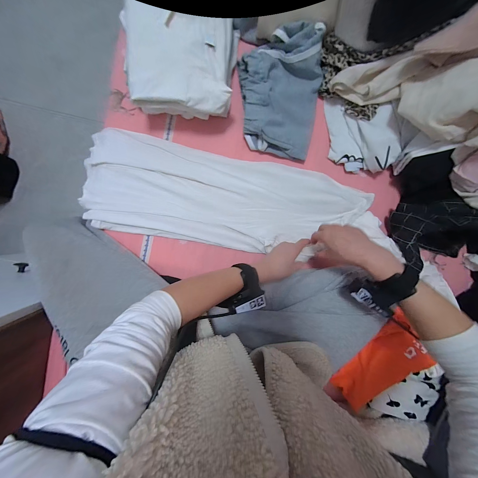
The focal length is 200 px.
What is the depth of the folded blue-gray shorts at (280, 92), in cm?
46.3
